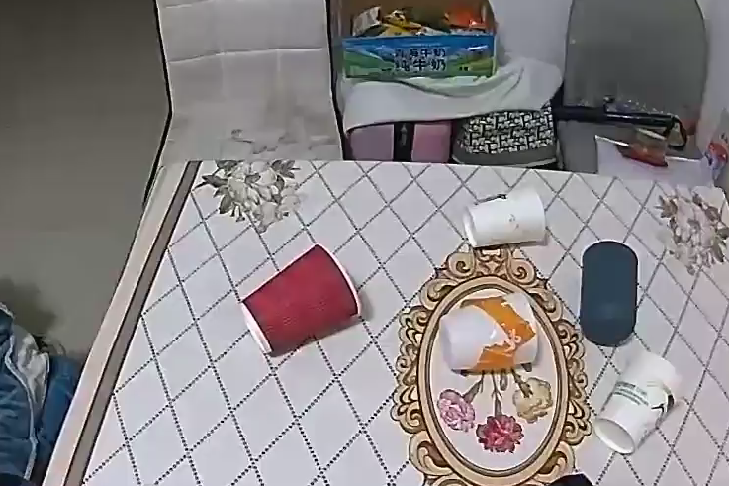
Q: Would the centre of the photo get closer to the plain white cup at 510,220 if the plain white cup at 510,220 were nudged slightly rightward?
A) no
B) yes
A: A) no
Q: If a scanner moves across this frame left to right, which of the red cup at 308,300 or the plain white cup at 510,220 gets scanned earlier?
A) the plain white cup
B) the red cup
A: B) the red cup
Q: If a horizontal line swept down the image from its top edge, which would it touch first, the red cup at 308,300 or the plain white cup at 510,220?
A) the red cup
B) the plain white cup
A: B) the plain white cup
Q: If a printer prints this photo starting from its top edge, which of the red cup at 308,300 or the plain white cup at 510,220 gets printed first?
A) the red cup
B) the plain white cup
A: B) the plain white cup
